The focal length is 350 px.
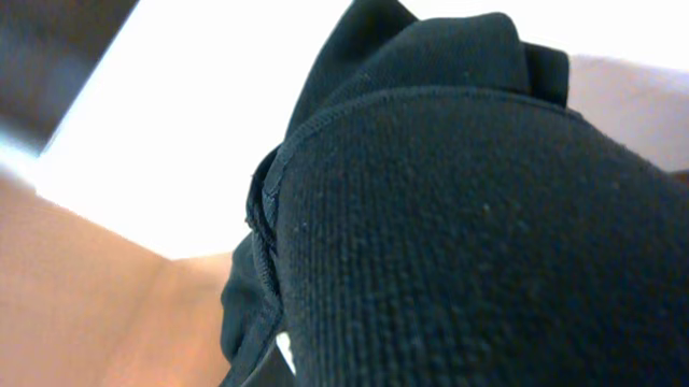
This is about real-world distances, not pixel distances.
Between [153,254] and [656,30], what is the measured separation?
1.050 metres

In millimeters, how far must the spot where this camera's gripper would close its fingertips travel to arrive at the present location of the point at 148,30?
369

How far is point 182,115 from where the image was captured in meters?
0.445

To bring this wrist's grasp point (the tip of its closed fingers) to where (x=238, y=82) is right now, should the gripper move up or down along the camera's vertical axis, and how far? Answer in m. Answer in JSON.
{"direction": "up", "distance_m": 0.149}

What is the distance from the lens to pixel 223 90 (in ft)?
1.250

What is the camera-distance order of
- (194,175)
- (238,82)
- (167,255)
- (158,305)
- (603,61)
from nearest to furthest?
(603,61) < (238,82) < (194,175) < (158,305) < (167,255)

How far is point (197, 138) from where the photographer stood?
0.480 metres

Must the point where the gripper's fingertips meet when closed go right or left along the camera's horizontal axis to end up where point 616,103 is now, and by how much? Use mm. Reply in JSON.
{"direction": "right", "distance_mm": 209}

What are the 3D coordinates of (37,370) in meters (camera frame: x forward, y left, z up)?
(0.776, 0.681, -0.400)

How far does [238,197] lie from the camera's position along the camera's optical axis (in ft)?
1.993

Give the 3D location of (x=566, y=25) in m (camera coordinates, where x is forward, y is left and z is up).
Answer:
(0.228, -0.148, 0.110)

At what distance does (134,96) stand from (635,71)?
0.511 m

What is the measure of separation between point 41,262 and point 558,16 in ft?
3.412

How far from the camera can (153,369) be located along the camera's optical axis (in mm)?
682

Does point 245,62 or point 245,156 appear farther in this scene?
point 245,156

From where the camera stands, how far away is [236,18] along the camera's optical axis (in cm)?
30.0

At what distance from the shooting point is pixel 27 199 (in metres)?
0.783

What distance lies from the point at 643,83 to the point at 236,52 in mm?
329

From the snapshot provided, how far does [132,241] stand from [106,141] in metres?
0.434

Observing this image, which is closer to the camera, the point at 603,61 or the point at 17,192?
the point at 603,61

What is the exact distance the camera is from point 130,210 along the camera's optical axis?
0.826 meters

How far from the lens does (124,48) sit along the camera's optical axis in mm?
378

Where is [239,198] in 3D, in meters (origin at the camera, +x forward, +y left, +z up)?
(0.610, 0.178, -0.011)

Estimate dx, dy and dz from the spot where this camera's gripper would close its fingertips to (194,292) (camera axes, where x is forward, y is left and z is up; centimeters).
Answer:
(65.6, 31.7, -18.4)

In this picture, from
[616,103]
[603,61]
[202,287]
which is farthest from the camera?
[202,287]

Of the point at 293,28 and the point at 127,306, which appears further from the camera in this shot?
the point at 127,306

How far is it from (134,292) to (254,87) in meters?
0.797
